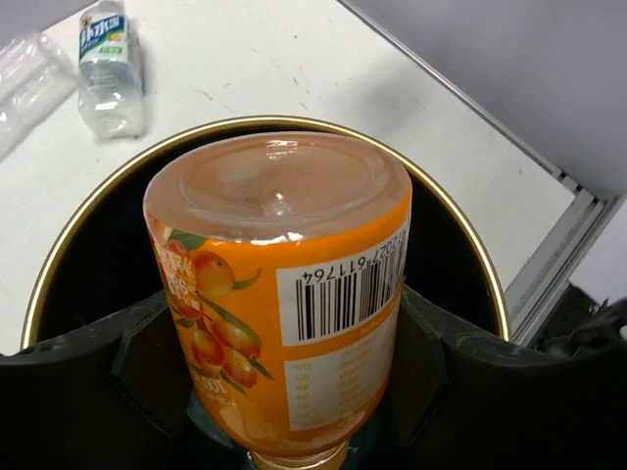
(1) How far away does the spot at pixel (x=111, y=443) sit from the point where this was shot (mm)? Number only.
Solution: 74
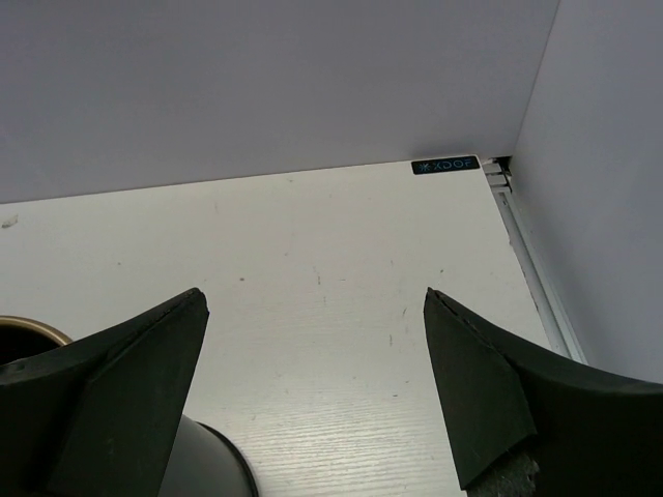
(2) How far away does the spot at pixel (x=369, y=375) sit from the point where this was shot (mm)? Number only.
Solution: 483
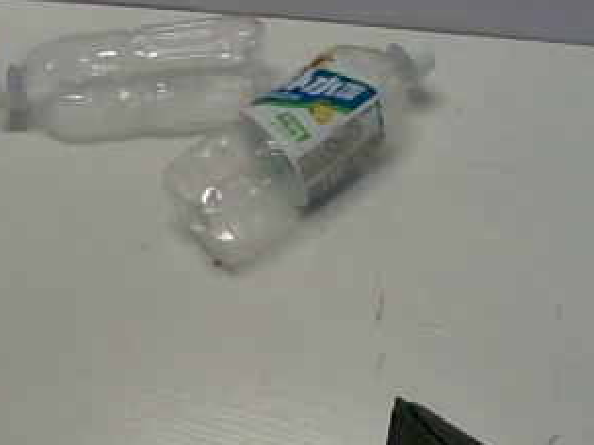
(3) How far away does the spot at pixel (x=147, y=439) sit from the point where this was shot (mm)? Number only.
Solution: 476
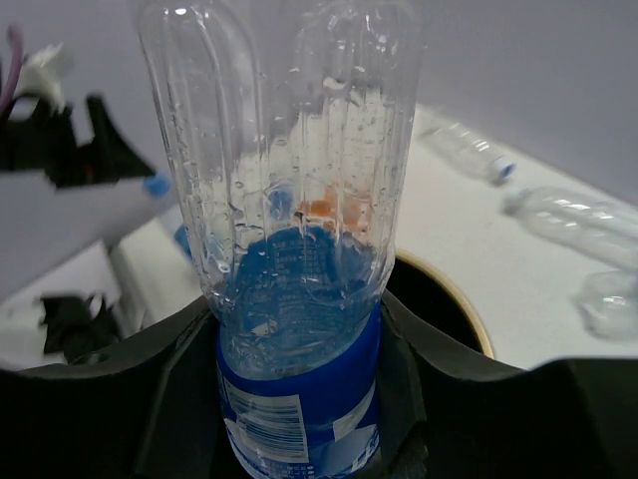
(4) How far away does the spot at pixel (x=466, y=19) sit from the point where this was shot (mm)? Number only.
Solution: 642
